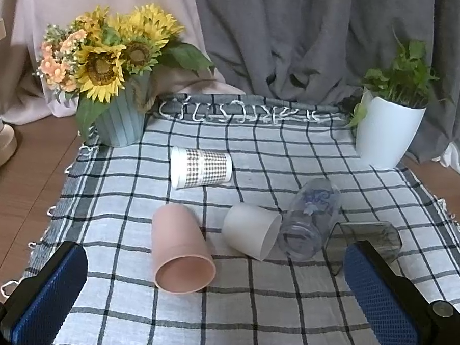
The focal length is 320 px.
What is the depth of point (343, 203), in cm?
50.4
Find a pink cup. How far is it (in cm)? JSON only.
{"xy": [181, 249], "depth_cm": 33.3}
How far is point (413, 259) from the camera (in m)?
0.398
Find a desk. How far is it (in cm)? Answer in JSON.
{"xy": [16, 186], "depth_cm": 50.2}
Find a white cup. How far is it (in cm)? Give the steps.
Location: (252, 229)
Edges: (242, 253), (257, 206)
Apparent size = √((257 − 242)² + (253 − 206)²) = 49 px
Physical size ≈ 6.4 cm
Distance from the camera = focal length × physical size ÷ apparent size = 320 × 6.4 ÷ 49 = 41.8 cm
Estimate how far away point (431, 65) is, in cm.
55.5
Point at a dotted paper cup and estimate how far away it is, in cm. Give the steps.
Location: (201, 166)
Edges: (170, 168), (231, 167)
Apparent size = √((231 − 170)² + (168 − 167)²) = 61 px
Physical size ≈ 10.0 cm
Distance from the camera = focal length × physical size ÷ apparent size = 320 × 10.0 ÷ 61 = 52.5 cm
